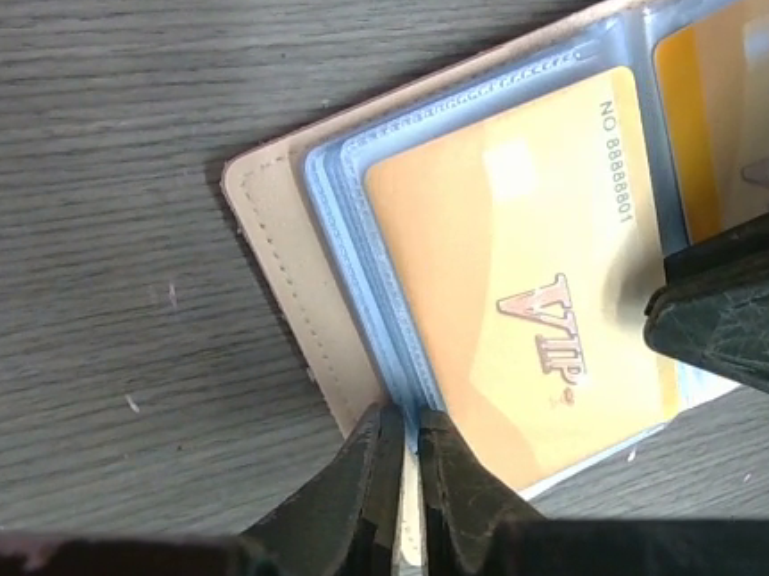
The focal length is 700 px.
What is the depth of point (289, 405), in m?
0.14
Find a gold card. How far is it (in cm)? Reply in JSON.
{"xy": [518, 222], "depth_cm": 13.9}
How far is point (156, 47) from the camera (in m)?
0.12
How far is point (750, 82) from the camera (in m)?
0.15
